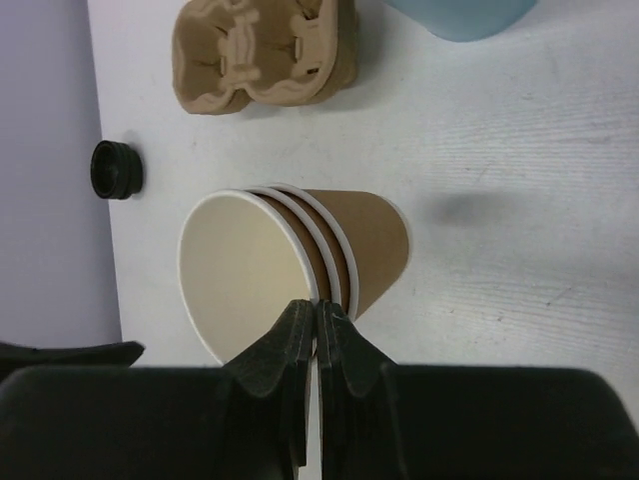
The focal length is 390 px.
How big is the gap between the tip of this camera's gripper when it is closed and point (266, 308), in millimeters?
71

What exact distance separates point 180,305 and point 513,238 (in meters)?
0.483

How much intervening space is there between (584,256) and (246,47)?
12.01 inches

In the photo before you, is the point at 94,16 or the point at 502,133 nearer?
the point at 502,133

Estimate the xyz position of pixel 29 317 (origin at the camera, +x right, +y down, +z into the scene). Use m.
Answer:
(-0.509, 0.139, 0.687)

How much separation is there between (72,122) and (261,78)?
545mm

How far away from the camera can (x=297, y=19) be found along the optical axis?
344 mm

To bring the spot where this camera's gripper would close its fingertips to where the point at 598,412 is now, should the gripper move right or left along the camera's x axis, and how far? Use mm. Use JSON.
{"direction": "right", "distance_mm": 24}

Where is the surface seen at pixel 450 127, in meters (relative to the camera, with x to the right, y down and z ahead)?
(0.102, -0.085, 0.299)

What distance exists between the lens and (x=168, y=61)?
1.737ft

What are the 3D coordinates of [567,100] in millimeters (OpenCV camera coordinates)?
(160, -88, 248)

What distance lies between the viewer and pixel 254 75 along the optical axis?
1.135 ft

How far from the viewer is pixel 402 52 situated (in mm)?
315

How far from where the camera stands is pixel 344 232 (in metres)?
0.166

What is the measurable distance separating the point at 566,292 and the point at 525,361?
60 millimetres

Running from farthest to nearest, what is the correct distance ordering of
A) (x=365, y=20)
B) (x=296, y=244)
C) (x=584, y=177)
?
(x=365, y=20), (x=584, y=177), (x=296, y=244)

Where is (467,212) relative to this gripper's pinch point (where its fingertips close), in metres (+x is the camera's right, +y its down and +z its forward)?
(0.118, -0.039, 0.150)

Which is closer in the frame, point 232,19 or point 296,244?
point 296,244

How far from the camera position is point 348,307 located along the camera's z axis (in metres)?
0.166

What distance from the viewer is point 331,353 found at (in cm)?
8.9

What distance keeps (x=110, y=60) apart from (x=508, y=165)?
0.641 metres

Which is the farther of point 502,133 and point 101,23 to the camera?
point 101,23

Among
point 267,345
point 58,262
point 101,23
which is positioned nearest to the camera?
point 267,345

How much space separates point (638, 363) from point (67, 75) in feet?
2.869

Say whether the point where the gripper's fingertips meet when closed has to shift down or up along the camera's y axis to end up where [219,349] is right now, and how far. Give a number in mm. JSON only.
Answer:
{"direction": "down", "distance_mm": 37}

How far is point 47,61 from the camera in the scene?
67.2 cm

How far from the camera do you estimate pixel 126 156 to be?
23.07 inches
